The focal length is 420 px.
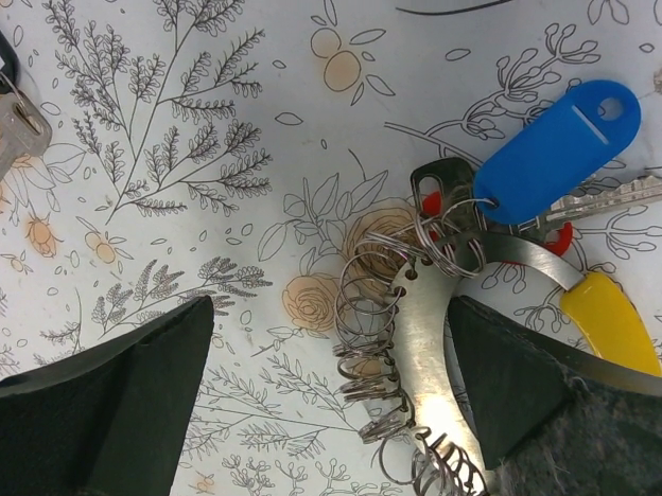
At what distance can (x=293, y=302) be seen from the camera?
0.567ft

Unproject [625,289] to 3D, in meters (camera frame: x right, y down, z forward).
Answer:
(0.095, 0.014, 0.132)

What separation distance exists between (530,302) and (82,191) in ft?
0.62

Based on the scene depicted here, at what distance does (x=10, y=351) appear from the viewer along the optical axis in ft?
0.82

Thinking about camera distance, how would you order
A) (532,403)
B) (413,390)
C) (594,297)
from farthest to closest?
(413,390)
(594,297)
(532,403)

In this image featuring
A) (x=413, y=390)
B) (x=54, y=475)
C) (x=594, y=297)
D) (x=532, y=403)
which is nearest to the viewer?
(x=54, y=475)

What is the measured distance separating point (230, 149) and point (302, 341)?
0.277 ft

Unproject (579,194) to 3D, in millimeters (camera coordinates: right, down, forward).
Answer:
(76, -16, 126)

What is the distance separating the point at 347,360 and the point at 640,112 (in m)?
0.13

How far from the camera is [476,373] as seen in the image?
12.4 cm

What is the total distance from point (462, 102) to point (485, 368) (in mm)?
79

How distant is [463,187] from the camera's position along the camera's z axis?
5.16 inches

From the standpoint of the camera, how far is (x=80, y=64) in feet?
0.53

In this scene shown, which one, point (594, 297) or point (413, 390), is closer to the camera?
point (594, 297)

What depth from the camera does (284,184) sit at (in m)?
0.15

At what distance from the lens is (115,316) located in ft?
0.69

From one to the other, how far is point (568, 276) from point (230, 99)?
13.0cm

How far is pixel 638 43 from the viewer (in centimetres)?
10.8

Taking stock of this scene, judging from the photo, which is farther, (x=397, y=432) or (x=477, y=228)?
(x=397, y=432)

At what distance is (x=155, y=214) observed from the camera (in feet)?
0.58

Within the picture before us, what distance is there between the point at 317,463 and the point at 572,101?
0.622ft

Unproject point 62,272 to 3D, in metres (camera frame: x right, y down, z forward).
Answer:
(-0.136, 0.013, 0.210)
